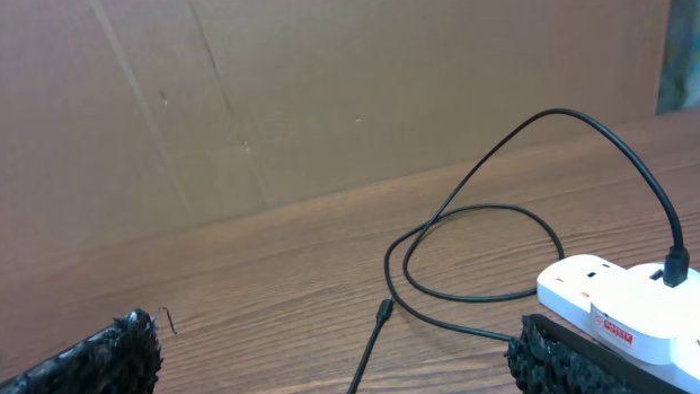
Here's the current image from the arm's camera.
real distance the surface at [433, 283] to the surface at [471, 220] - 12.4 cm
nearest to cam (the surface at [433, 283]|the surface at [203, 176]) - The surface at [433, 283]
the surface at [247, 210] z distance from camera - 66.4 cm
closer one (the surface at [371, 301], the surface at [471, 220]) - The surface at [371, 301]
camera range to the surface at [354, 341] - 33.5 cm
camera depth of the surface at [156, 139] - 60.9 cm
